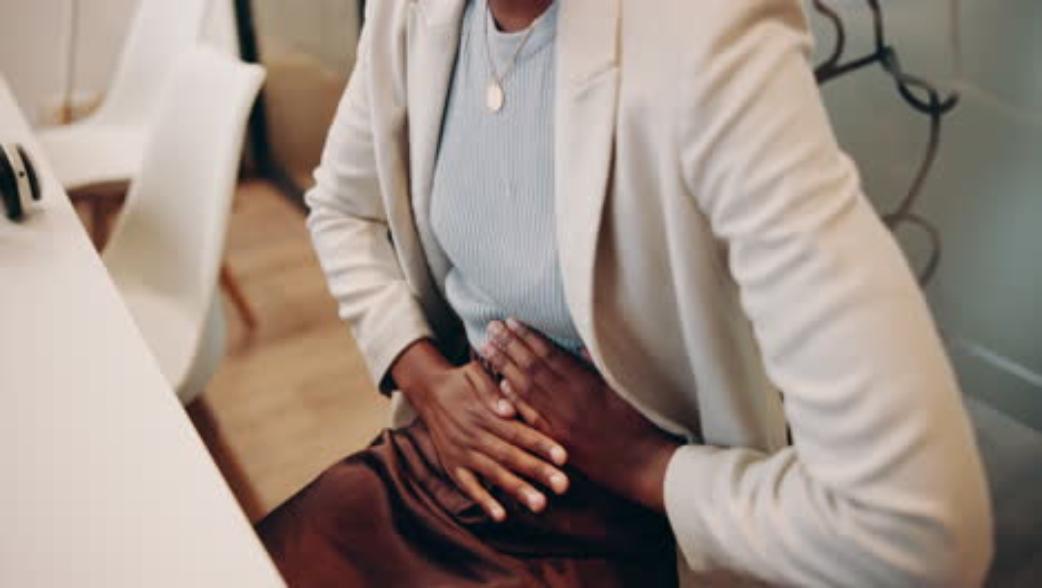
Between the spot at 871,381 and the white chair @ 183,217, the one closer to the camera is the spot at 871,381.
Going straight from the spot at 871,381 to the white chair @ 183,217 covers 0.99 m.
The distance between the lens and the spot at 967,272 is 1.33 m.
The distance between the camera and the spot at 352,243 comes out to 1.29 m.
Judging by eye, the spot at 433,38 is 1.14 m from the camera.
